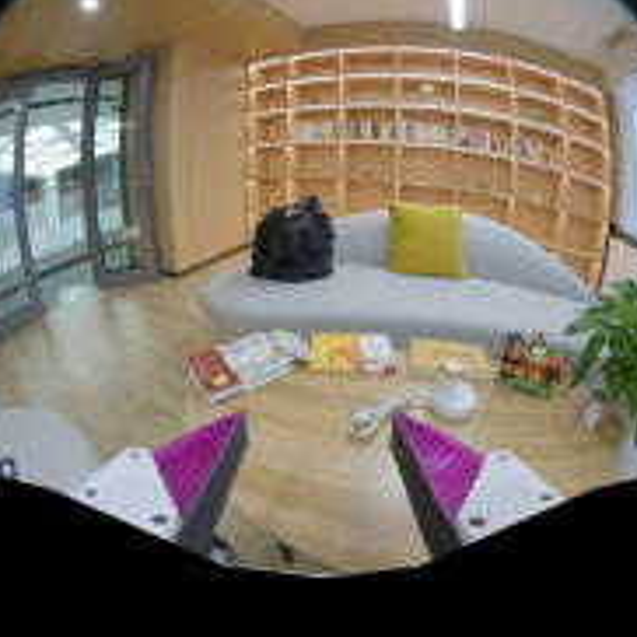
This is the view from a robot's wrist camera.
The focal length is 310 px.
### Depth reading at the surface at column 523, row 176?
2.19 m

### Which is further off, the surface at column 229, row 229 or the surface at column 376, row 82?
The surface at column 229, row 229

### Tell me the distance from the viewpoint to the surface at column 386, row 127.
2.45 m

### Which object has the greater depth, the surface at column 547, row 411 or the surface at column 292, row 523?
The surface at column 547, row 411

